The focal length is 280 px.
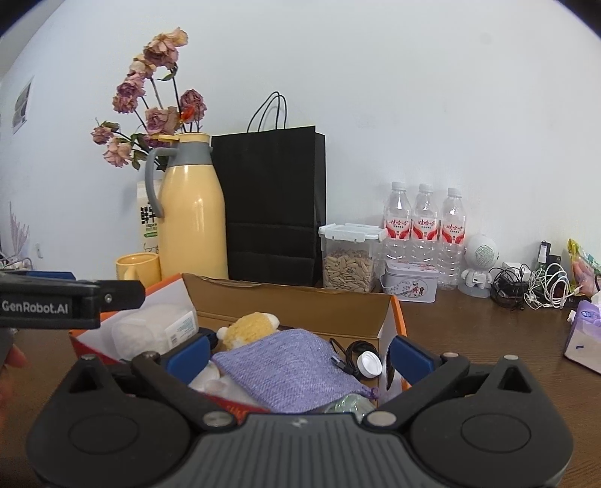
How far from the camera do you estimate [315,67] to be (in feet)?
1.769

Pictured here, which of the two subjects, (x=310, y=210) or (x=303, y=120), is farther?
(x=303, y=120)

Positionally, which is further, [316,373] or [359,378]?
[359,378]

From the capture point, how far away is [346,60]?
51.6 centimetres

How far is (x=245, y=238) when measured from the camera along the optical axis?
1.936 feet

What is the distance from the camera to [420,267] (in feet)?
1.656

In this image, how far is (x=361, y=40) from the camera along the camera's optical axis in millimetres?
489

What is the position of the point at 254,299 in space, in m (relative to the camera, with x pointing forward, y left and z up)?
(0.400, 0.068, -0.042)

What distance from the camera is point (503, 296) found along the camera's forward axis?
0.494 m

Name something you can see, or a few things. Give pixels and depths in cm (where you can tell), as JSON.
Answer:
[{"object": "black cable", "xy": [351, 350]}, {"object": "purple knitted pouch", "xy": [293, 360], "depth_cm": 20.9}]

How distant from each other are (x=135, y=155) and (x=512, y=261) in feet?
3.108

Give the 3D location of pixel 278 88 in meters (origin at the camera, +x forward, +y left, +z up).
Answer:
(0.578, 0.056, 0.446)

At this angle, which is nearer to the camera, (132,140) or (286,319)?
(286,319)

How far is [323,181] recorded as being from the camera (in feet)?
1.835

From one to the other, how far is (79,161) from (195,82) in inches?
25.71

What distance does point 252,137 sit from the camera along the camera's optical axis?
537mm

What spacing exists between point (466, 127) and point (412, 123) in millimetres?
132

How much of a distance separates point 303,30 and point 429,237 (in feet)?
1.963
